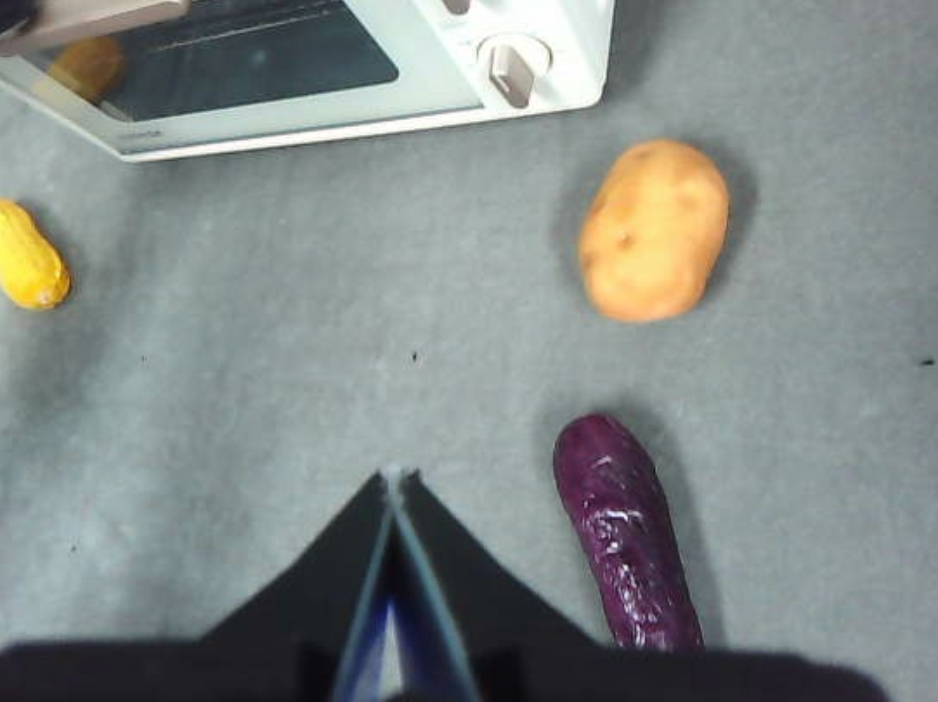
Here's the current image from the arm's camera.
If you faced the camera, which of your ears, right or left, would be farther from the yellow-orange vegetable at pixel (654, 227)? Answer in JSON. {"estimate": "right"}
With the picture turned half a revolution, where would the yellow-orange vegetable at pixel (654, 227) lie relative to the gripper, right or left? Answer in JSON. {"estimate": "left"}
